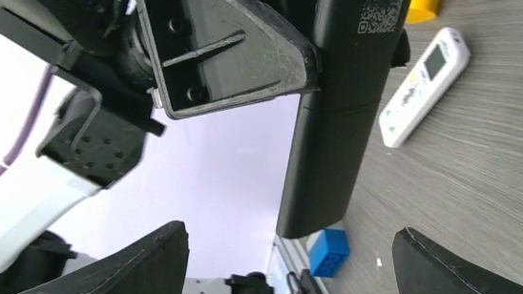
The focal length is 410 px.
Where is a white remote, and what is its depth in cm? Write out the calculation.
Location: (440, 65)
Endpoints: (385, 142), (461, 36)
Size in the image = √((461 - 385)² + (142 - 36)²) = 130 px
Actual size ≈ 13.2 cm
Distance from the camera = focal length × actual size / size in the image = 410 × 13.2 / 130 = 41.6 cm
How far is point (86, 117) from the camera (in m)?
0.277
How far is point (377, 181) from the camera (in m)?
0.505
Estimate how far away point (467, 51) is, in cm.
36.3
